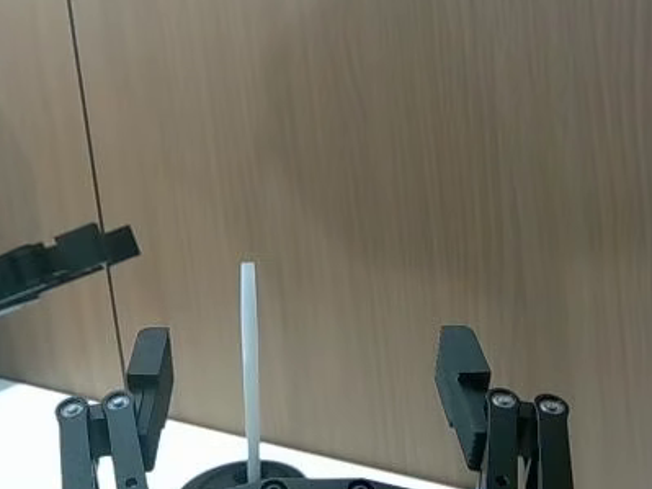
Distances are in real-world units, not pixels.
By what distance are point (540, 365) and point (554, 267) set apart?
0.072 m

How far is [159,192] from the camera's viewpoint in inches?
24.76

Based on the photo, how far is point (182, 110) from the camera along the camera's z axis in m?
0.590

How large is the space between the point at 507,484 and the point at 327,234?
1.290 ft

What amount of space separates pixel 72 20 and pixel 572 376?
0.572 meters

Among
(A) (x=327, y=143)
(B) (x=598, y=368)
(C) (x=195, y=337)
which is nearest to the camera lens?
(B) (x=598, y=368)

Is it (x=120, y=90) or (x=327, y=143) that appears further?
(x=120, y=90)

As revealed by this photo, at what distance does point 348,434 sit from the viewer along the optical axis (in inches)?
22.29

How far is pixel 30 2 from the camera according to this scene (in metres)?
0.670

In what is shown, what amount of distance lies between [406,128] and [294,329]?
0.206 metres

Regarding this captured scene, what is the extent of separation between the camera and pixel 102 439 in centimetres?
14.5

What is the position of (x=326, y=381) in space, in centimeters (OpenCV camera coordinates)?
(-0.1, 11.9, 56.8)

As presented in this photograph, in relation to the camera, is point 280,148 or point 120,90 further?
point 120,90

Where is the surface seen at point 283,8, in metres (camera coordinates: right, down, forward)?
(-0.035, -0.191, 0.512)

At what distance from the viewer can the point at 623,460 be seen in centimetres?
44.8

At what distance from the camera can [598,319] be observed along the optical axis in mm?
438

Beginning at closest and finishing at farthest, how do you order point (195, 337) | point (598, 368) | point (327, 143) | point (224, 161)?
point (598, 368), point (327, 143), point (224, 161), point (195, 337)

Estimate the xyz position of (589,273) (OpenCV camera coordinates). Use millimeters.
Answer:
(169, 18, 434)

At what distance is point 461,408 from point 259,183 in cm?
41.7

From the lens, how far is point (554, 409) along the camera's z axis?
0.160m

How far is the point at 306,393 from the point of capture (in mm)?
581

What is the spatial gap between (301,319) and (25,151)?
0.412 m

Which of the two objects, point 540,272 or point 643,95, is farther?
point 540,272
